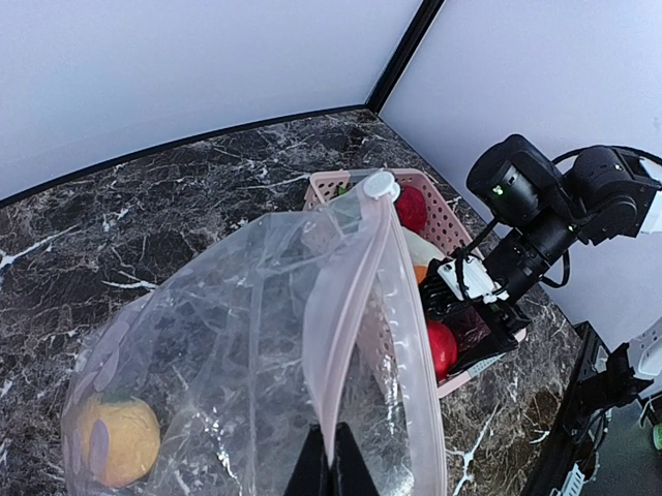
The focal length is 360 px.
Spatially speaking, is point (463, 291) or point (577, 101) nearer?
point (463, 291)

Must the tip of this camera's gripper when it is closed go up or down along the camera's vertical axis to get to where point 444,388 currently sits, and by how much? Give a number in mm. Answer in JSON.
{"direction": "down", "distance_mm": 83}

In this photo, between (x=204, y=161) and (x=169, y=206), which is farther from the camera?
(x=204, y=161)

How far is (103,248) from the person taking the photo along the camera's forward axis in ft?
1.17

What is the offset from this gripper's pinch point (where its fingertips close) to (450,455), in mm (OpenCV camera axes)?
(152, 194, 267)

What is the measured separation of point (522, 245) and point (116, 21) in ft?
1.64

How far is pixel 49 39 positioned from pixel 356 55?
0.56 meters

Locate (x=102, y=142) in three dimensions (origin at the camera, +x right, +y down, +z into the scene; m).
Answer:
(-0.309, -0.151, 0.419)

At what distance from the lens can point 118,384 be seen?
0.830 feet

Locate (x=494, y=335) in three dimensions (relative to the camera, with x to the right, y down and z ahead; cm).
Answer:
(16.2, 8.1, 30.1)

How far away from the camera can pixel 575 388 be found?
48.6 centimetres

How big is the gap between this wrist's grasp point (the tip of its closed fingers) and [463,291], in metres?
0.22

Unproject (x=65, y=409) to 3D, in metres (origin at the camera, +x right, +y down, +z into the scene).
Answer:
(-0.235, 0.147, 0.243)

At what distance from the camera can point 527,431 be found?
414 millimetres

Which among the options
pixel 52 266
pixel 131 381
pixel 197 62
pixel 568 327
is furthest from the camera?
pixel 568 327

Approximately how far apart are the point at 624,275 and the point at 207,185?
2.605 feet

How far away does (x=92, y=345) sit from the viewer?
296 millimetres

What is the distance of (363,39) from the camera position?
0.62 m

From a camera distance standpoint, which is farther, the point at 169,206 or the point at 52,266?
the point at 169,206

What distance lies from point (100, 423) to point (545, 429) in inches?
22.74

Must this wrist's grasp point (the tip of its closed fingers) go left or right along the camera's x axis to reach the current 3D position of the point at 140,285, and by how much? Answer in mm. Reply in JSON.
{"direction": "left", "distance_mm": 201}

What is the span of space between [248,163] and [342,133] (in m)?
0.23

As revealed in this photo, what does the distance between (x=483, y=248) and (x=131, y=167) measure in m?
0.61

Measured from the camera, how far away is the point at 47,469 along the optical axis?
8.22 inches

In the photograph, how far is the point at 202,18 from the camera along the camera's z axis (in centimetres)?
37.8

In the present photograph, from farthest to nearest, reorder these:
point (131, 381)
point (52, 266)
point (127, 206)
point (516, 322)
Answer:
point (127, 206)
point (52, 266)
point (516, 322)
point (131, 381)

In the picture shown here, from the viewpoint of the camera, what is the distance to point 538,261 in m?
0.29
